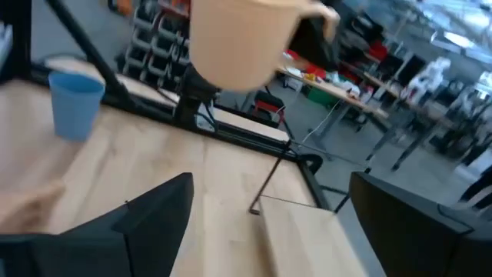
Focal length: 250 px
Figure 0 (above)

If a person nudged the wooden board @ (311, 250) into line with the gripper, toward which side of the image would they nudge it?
left
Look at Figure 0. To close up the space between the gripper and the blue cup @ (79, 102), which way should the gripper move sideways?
left
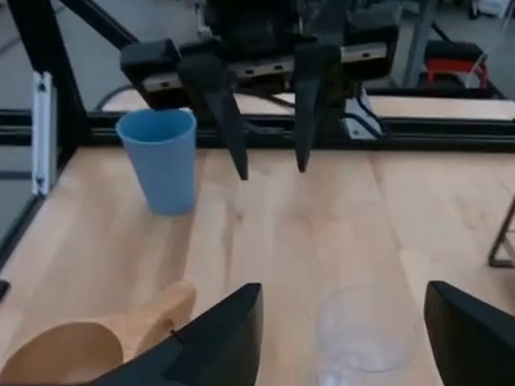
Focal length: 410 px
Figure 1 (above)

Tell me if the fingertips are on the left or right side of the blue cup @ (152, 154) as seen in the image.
right
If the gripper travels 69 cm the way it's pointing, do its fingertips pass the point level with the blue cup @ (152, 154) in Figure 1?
yep
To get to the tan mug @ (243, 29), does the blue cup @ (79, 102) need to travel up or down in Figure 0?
up
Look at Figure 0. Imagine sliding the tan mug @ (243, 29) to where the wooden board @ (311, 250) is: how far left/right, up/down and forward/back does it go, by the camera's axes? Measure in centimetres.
11.6 cm to the right, 27.5 cm down, 25.2 cm forward
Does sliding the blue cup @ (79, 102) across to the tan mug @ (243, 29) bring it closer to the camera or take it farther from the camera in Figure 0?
closer
